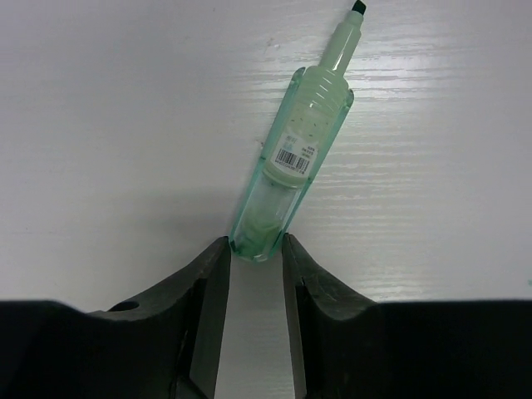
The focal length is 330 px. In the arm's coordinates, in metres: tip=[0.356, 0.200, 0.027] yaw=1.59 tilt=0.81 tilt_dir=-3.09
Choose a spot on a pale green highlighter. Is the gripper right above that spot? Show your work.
Pale green highlighter: at (317, 103)
Where the gripper would land: (256, 244)
Gap right in the picture ≈ 0.025 m
Gap up in the picture ≈ 0.060 m
Picture right, in the arm's axes = (cos(yaw), sin(yaw)) = (cos(1.59), sin(1.59)) = (-0.019, 1.000)
Picture up, in the arm's axes = (-sin(yaw), cos(yaw)) = (-1.000, -0.019)
Move = gap right × picture right + gap up × picture up = 0.025 × (-0.019, 1.000) + 0.060 × (-1.000, -0.019) = (-0.060, 0.024) m
Target = tip + move = (0.356, 0.200) + (-0.060, 0.024) = (0.296, 0.224) m
Distance to move = √((-0.060)² + 0.024²) = 0.065 m
Lined up (within 0.02 m)? 0.065 ≥ 0.02, so no
